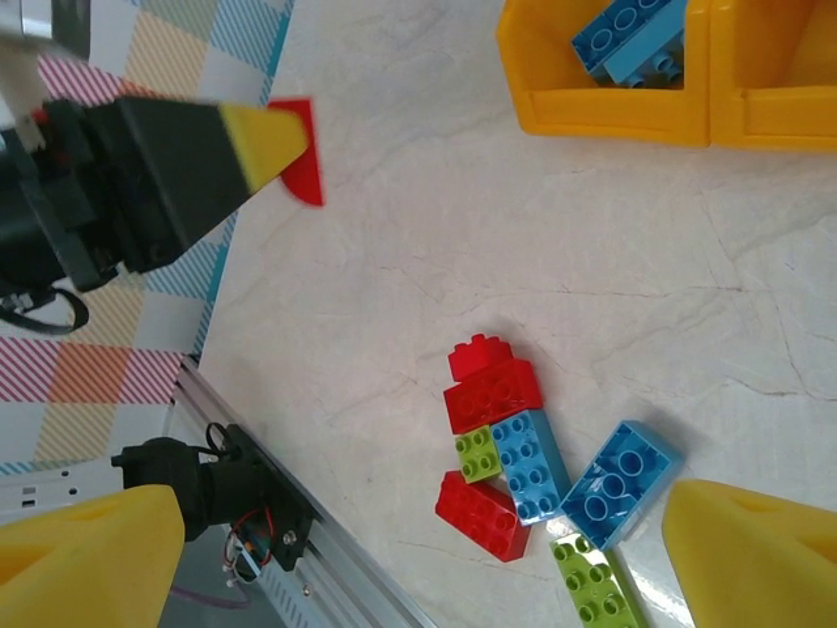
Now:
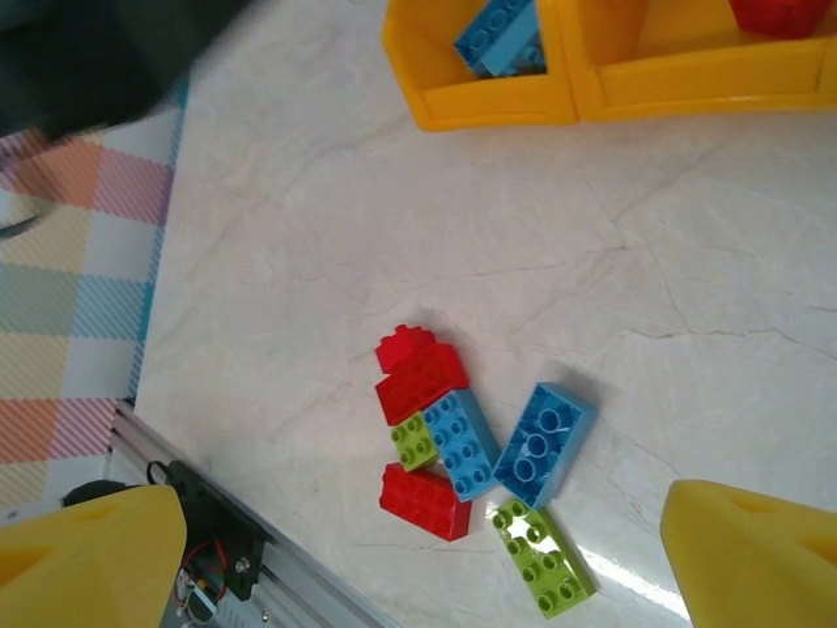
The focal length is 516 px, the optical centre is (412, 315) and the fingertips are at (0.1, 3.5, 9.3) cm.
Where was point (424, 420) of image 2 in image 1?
[492, 435]
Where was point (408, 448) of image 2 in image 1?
[472, 460]
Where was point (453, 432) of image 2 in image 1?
[522, 454]
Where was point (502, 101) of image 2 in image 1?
[622, 112]
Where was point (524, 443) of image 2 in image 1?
[597, 478]
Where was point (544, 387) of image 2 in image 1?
[629, 427]
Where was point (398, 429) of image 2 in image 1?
[463, 439]
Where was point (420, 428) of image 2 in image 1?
[487, 442]
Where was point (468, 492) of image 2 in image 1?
[531, 518]
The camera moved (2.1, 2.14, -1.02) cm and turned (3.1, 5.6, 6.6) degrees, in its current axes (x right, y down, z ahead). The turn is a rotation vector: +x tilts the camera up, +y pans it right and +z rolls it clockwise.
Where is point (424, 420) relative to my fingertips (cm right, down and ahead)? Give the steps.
Match in image 1: (492, 435)
Lens distortion: small
Without the rotation = (492, 435) rotated by (-3.1, -5.6, -6.6) degrees = (457, 456)
Disparity in y = 456 − 420 = 36 px
Pixels from centre = 456 − 315 = 141 px
Depth = (focal length × move down − pixels from centre × move ahead) ÷ disparity = (516 × 2.14 − 141 × (-1.02)) ÷ 36 = (1104.24 − (-143.82)) ÷ 36 = 1248.06 ÷ 36 = 34.7 cm
Right of the camera = (x − centre x) × depth ÷ focal length = (424 − 412) × 34.7 ÷ 516 = 0.8 cm
Down from the camera = (y − centre y) × depth ÷ focal length = (420 − 315) × 34.7 ÷ 516 = 7.1 cm
Offset = (right, down, depth) − fingertips = (0.8, 7.1, 34.7) − (0.1, 3.5, 9.3) = (0.7, 3.6, 25.4) cm
Between the fingers? no
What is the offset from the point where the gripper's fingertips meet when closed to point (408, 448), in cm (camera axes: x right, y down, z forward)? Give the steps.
Match in image 1: (472, 460)
Lens distortion: small
Without the rotation = (472, 460) rotated by (-3.1, -5.6, -6.6) degrees = (440, 484)
Disparity in y = 484 − 448 = 36 px
Pixels from centre = 484 − 315 = 169 px
Depth = (focal length × move down − pixels from centre × move ahead) ÷ disparity = (516 × 2.14 − 169 × (-1.02)) ÷ 36 = (1104.24 − (-172.38)) ÷ 36 = 1276.62 ÷ 36 = 35.5 cm
Right of the camera = (x − centre x) × depth ÷ focal length = (408 − 412) × 35.5 ÷ 516 = -0.3 cm
Down from the camera = (y − centre y) × depth ÷ focal length = (448 − 315) × 35.5 ÷ 516 = 9.2 cm
Offset = (right, down, depth) − fingertips = (-0.3, 9.2, 35.5) − (0.1, 3.5, 9.3) = (-0.4, 5.7, 26.2) cm
Between the fingers? no
